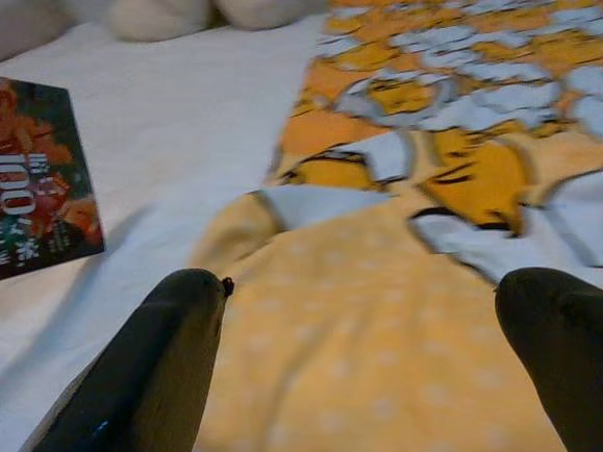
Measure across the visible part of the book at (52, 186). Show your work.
Physical size ≈ 14.5 cm
Endpoints: (52, 86), (52, 266)
Apparent size = 266 - 86 = 180 px
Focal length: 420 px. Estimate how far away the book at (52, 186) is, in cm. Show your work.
Depth = focal length · physical size / apparent size = 420 · 14.5 / 180 = 33.8 cm
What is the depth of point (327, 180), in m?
0.399
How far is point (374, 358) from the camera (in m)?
0.219
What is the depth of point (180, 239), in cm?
38.5
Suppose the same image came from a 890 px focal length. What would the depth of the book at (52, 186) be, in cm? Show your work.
Depth = focal length · physical size / apparent size = 890 · 14.5 / 180 = 71.7 cm
